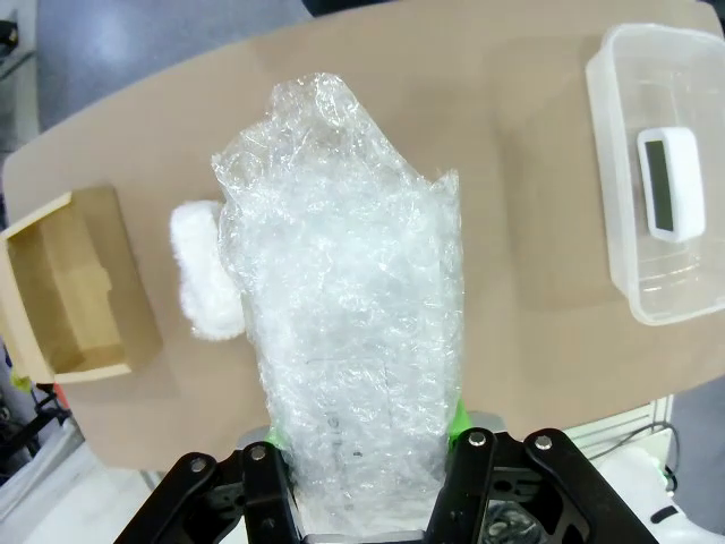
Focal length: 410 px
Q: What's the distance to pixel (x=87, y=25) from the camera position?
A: 1232 millimeters
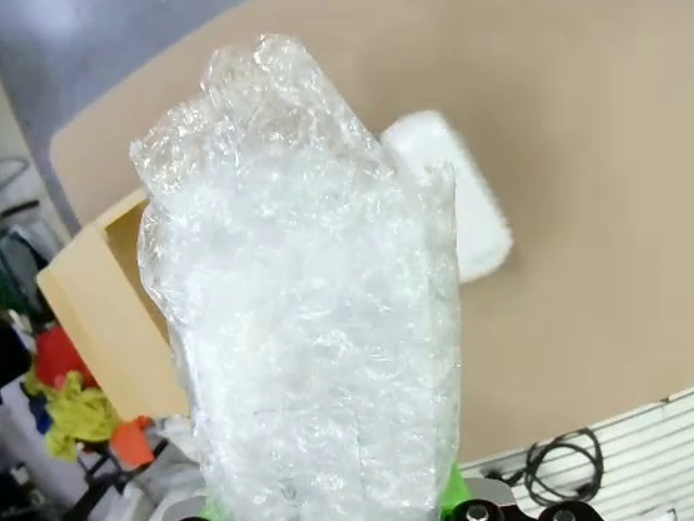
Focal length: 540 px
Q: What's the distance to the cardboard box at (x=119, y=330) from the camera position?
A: 582 millimeters
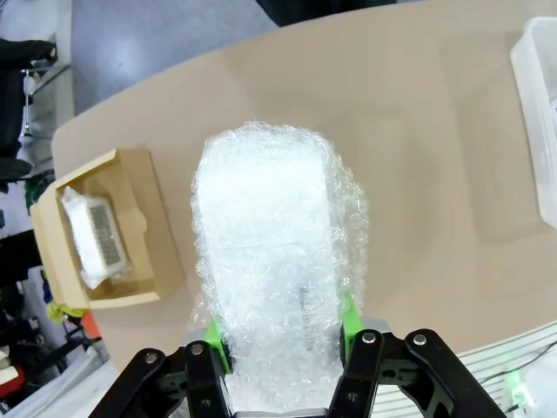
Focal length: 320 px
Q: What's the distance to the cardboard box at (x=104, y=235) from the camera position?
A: 505 millimeters
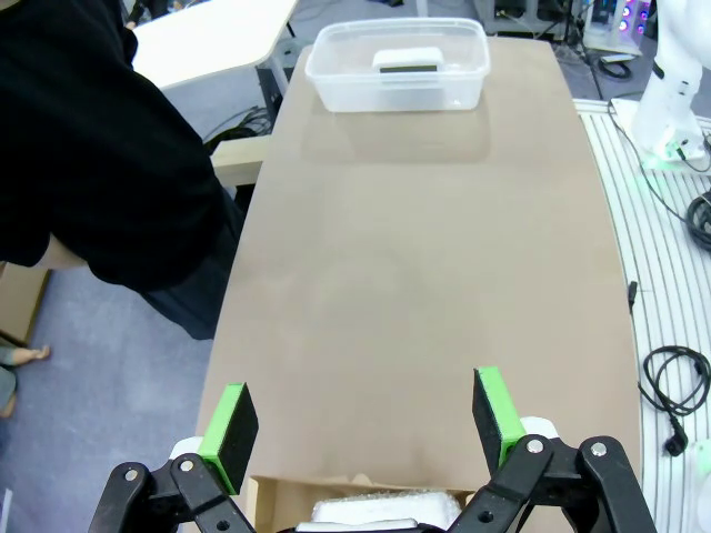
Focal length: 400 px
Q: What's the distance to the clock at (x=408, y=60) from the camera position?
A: 681 millimeters
